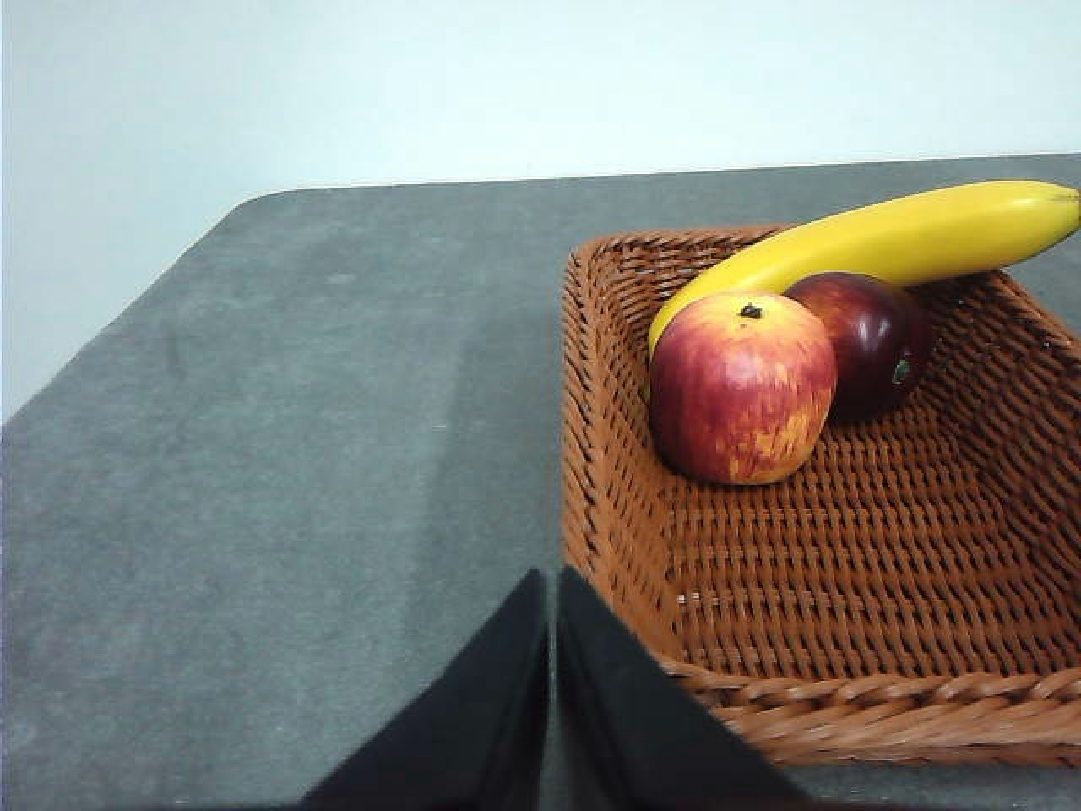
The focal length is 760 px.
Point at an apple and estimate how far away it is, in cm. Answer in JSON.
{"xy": [740, 367], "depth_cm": 27.2}
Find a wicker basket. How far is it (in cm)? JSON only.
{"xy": [875, 607], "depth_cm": 25.7}
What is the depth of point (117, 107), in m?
0.664
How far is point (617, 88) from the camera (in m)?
0.652
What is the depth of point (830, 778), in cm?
21.6
